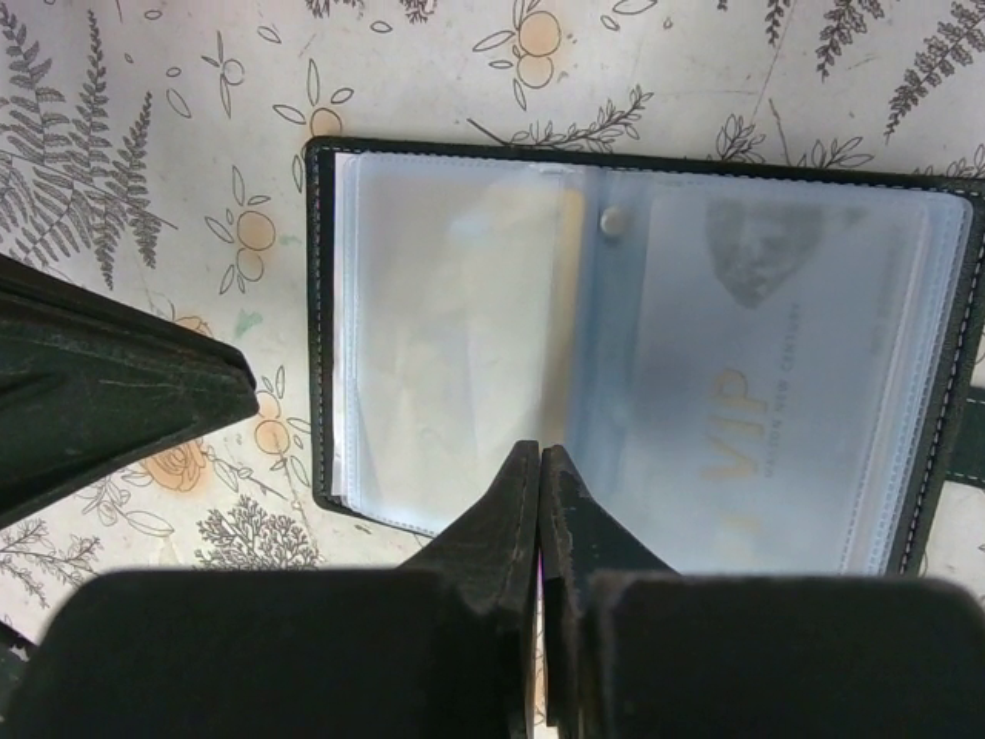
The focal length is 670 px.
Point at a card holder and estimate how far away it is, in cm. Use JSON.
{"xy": [694, 319], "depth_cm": 14.0}
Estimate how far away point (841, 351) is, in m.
0.13
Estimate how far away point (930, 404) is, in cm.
13.0
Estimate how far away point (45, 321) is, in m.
0.12
